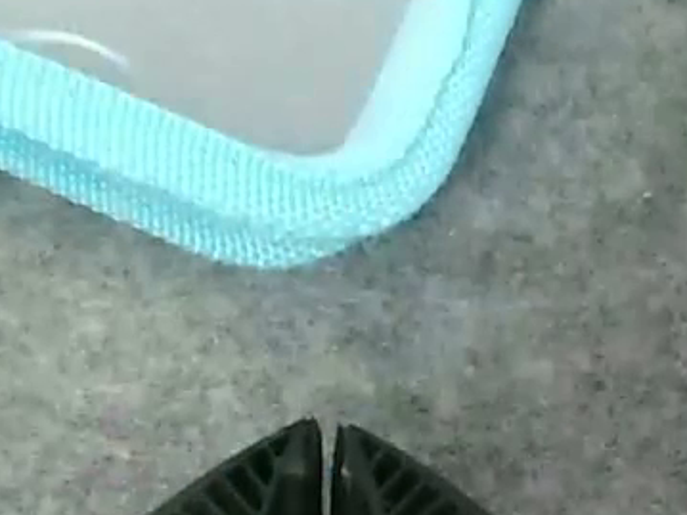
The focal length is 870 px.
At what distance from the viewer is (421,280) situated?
140mm

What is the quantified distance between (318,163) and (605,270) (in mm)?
53

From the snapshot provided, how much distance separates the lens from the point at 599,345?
0.140m

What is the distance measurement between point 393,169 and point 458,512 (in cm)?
4.8

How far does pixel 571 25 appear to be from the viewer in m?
0.148

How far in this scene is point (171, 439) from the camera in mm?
134

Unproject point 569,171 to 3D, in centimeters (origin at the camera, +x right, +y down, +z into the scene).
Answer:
(3.8, -1.4, 14.4)

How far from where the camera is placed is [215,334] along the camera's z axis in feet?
0.447

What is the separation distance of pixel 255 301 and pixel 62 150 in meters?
0.037

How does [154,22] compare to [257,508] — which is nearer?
[257,508]

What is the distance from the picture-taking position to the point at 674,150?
0.479 feet

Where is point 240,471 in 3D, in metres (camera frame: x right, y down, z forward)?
(-0.014, 0.029, 0.115)

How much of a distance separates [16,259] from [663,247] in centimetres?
10.4

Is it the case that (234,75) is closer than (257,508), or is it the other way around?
(257,508)

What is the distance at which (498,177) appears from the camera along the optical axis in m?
0.144

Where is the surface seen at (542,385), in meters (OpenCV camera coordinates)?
(0.032, 0.021, 0.139)

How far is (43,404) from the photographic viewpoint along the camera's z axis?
0.132 metres

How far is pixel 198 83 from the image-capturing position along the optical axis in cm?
14.2

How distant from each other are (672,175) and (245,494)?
3.45 inches

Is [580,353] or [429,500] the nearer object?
[429,500]
